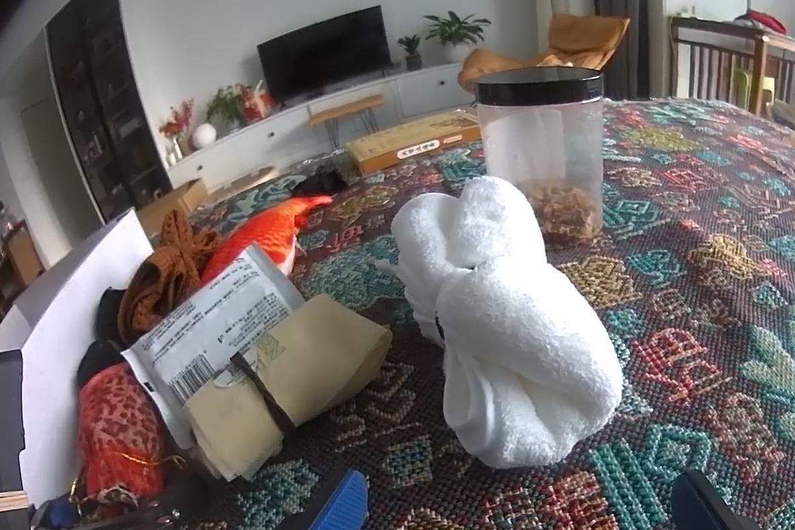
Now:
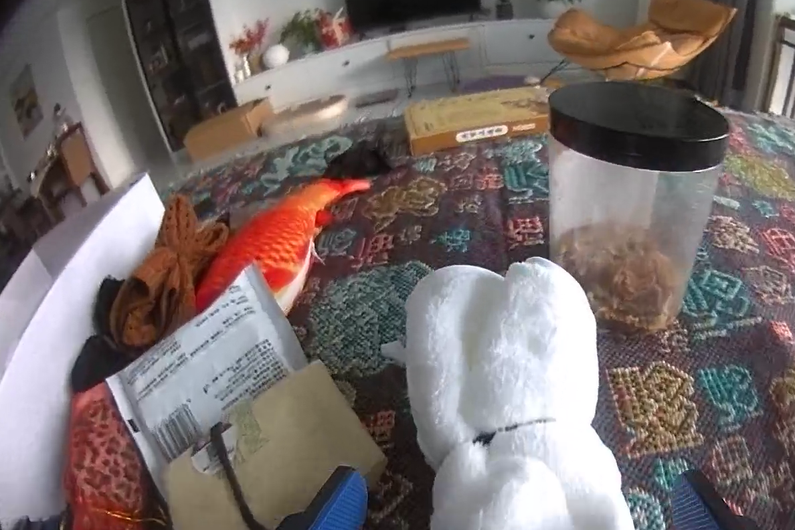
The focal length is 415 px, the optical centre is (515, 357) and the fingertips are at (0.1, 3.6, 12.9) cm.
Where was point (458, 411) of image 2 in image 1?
[445, 258]
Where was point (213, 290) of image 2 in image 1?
[216, 273]
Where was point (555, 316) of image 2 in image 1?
[503, 200]
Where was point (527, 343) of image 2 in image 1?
[486, 216]
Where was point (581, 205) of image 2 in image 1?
[510, 157]
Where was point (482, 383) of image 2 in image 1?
[459, 240]
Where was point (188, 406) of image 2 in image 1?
[204, 356]
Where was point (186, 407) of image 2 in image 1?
[202, 357]
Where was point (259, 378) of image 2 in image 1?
[269, 322]
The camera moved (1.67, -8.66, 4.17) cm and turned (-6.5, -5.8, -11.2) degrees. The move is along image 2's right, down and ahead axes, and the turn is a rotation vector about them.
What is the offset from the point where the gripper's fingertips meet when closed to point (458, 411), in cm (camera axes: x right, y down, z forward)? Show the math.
In image 1: (445, 258)
Lens distortion: small
With the camera's turn undone = (445, 258) rotated by (6.5, 5.8, 11.2) degrees = (511, 200)
Shift in y = 200 - 411 = -211 px
Pixels from centre = 200 - 357 = -157 px
Depth = (focal length * move down - pixels from centre * move ahead) / shift = (415 * (-8.66) - (-157) * 4.17) / (-211) = (-3593.9 - (-654.69)) / (-211) = -2939.21 / (-211) = 13.9 cm
Right of the camera = (x - centre x) * depth / focal length = (458 - 515) * 13.9 / 415 = -1.9 cm
Down from the camera = (y - centre y) * depth / focal length = (411 - 357) * 13.9 / 415 = 1.8 cm
From the fingertips = (right, down, depth) - fingertips = (-1.9, 1.8, 13.9) - (0.1, 3.6, 12.9) = (-2.0, -1.8, 1.0) cm
Between the fingers? maybe
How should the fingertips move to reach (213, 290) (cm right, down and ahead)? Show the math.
In image 1: (216, 273)
Lens distortion: too large to triangulate
Depth by eye ≈ 21.2 cm
Right of the camera ≈ -19.4 cm
Down from the camera ≈ -4.3 cm
From the fingertips = (right, down, depth) - fingertips = (-19.4, -4.3, 21.2) - (0.1, 3.6, 12.9) = (-19.5, -7.9, 8.3) cm
Between the fingers? no
